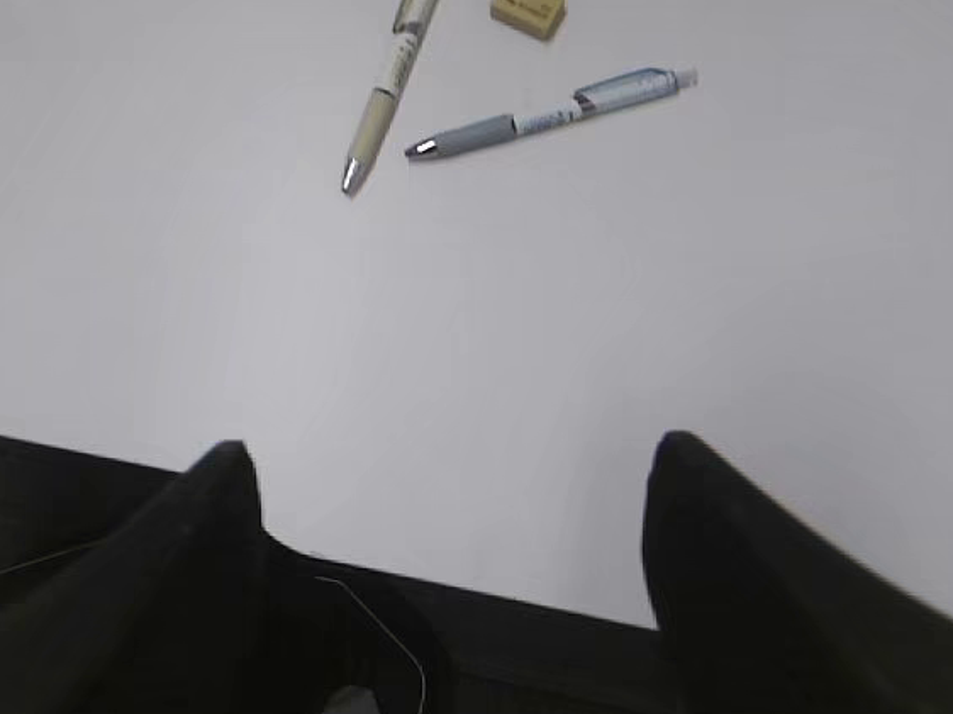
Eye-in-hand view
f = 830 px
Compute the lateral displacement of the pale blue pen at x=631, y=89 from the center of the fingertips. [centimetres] Right: 9.0cm.
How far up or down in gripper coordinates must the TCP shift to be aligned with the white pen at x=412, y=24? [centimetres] Up: 3.9cm.
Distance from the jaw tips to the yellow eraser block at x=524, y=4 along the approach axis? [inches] Roughly 13.1in.
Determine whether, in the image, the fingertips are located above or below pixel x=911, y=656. Above.
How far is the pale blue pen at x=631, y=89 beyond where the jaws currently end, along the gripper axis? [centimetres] Roughly 30.8cm.
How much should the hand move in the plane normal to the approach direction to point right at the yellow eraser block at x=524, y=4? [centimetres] Right: 4.1cm and up: 4.8cm.
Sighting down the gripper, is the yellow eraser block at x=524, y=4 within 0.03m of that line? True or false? False.
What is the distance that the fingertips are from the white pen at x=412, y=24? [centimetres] Roughly 33.5cm.
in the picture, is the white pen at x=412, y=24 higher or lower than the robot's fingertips Higher.
